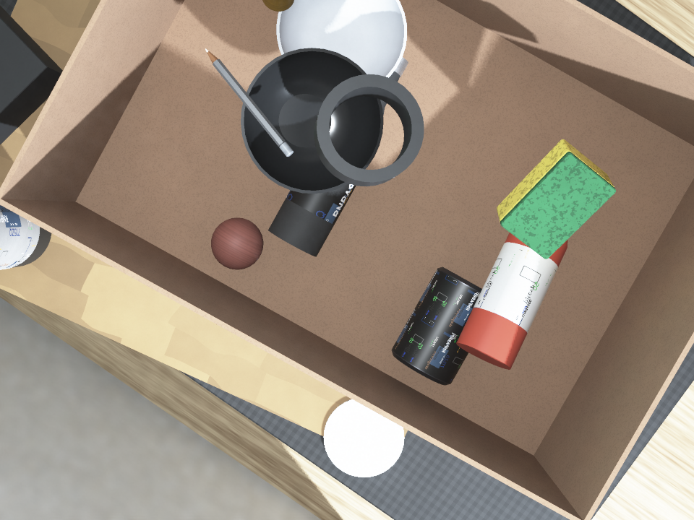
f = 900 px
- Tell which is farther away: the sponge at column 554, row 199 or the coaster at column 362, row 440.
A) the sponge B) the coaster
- B
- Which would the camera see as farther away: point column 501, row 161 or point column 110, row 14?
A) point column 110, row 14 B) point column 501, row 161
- B
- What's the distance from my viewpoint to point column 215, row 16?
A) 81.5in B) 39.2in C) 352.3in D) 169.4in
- B
